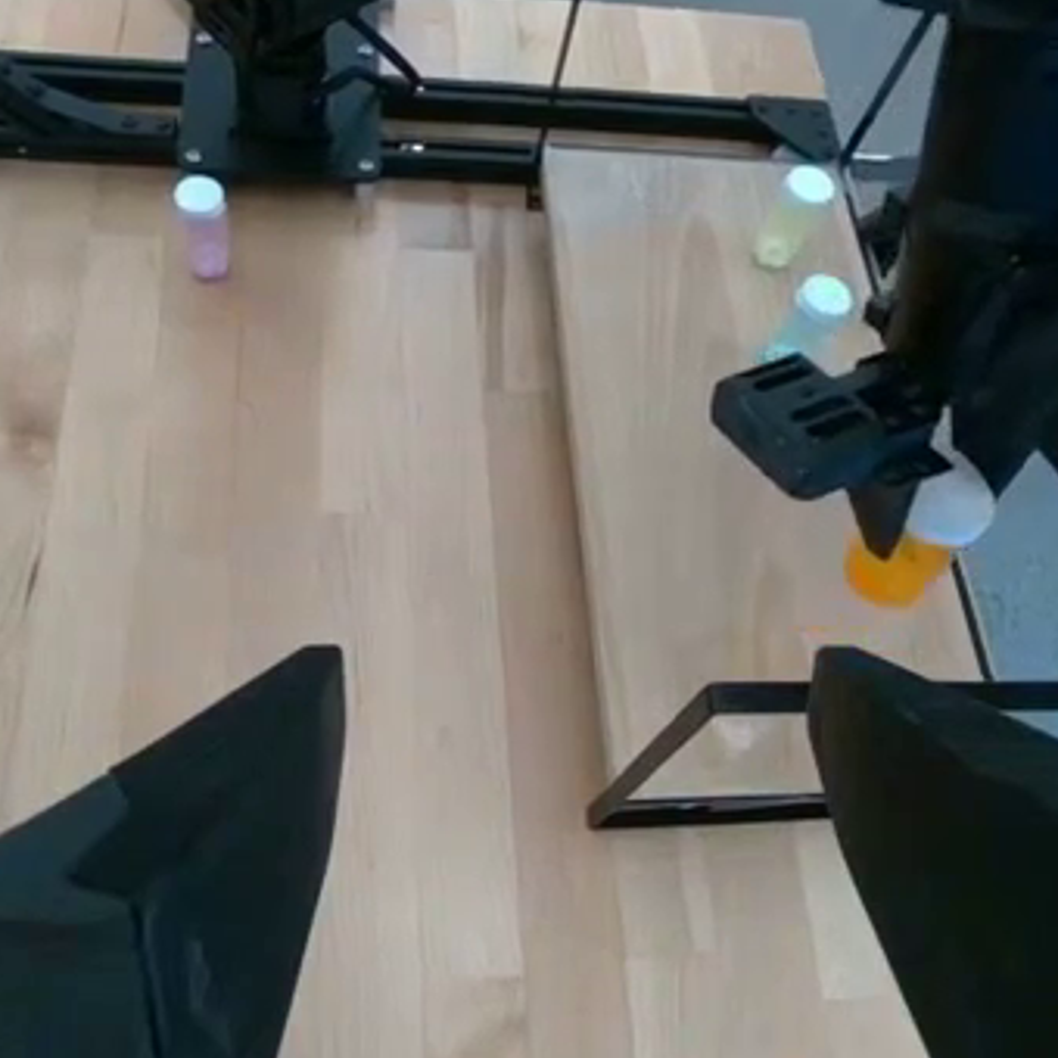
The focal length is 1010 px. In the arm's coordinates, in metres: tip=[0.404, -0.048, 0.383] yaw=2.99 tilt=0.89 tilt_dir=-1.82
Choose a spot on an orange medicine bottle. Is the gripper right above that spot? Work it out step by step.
Orange medicine bottle: at (891, 564)
Spot straight below the gripper: (389, 1005)
Gap right in the picture ≈ 0.195 m
Gap up in the picture ≈ 0.160 m
Picture right, in the arm's axes = (cos(yaw), sin(yaw)) = (cos(2.99), sin(2.99)) = (-0.989, 0.151)
Picture up, in the arm's axes = (-sin(yaw), cos(yaw)) = (-0.151, -0.989)
Move = gap right · picture right + gap up · picture up = 0.195 · (-0.989, 0.151) + 0.160 · (-0.151, -0.989) = (-0.217, -0.129) m
New position = tip + move = (0.404, -0.048) + (-0.217, -0.129) = (0.187, -0.177) m
Length of the move = √((-0.217)² + (-0.129)²) = 0.252 m
Lined up (within 0.02 m)? 0.252 ≥ 0.02, so no
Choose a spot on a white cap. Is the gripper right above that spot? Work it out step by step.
White cap: at (944, 514)
Spot straight below the gripper: (389, 1005)
Gap right in the picture ≈ 0.196 m
Gap up in the picture ≈ 0.160 m
Picture right, in the arm's axes = (cos(yaw), sin(yaw)) = (cos(2.99), sin(2.99)) = (-0.989, 0.151)
Picture up, in the arm's axes = (-sin(yaw), cos(yaw)) = (-0.151, -0.989)
Move = gap right · picture right + gap up · picture up = 0.196 · (-0.989, 0.151) + 0.160 · (-0.151, -0.989) = (-0.218, -0.129) m
New position = tip + move = (0.404, -0.048) + (-0.218, -0.129) = (0.186, -0.177) m
Length of the move = √((-0.218)² + (-0.129)²) = 0.253 m
Lined up (within 0.02 m)? 0.253 ≥ 0.02, so no
